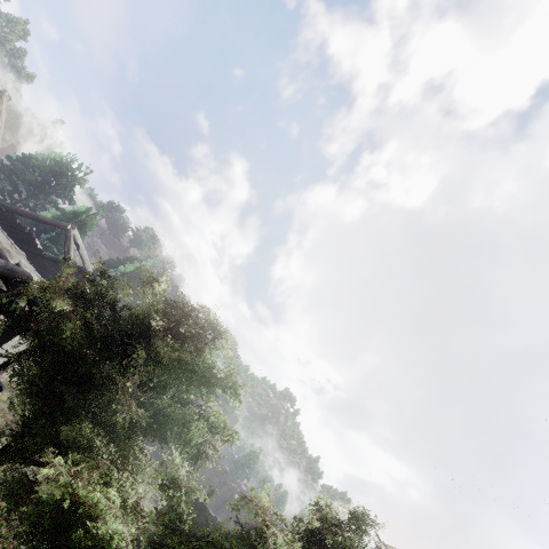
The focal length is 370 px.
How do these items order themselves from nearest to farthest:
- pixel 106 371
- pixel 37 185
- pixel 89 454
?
pixel 89 454
pixel 106 371
pixel 37 185

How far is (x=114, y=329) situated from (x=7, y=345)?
33.5 ft

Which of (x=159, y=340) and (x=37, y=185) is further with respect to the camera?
(x=37, y=185)

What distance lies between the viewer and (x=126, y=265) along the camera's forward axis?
133 ft

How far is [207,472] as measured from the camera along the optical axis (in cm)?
4305

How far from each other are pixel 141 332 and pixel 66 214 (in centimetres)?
2483

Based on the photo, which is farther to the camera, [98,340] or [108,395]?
[98,340]

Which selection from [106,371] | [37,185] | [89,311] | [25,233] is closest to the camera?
[106,371]

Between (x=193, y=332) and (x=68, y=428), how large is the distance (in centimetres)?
427

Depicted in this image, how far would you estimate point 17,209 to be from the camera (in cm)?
2204

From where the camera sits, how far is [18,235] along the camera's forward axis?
24357 millimetres

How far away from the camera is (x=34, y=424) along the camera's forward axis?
8290 millimetres

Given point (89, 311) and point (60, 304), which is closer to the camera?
point (60, 304)

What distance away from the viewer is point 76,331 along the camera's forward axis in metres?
9.25

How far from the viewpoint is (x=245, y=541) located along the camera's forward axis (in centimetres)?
505

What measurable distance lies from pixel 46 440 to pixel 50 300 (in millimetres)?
3445

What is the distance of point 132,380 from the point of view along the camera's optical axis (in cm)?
908

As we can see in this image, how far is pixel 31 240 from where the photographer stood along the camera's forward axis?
24449 millimetres

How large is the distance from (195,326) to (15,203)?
115 feet

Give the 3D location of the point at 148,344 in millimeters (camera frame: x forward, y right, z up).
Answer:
(10433, -3651, -2076)

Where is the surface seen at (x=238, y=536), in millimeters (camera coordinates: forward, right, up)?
(4905, -548, -3778)

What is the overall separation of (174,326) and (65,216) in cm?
2434

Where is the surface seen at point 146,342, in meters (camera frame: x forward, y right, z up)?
(10.48, -3.70, -2.02)
